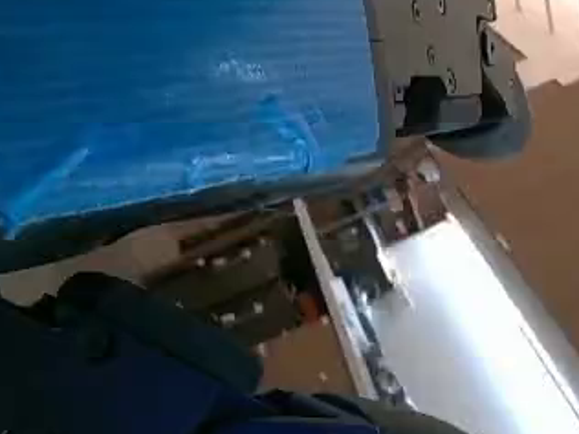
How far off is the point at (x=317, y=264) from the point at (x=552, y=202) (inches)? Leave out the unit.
36.1
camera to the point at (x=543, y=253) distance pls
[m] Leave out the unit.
2.408
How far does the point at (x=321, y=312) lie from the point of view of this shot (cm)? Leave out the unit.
261.7
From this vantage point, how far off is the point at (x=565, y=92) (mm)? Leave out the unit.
3089
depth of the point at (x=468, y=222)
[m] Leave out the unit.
2.809
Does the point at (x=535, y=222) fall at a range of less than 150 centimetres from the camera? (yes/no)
no
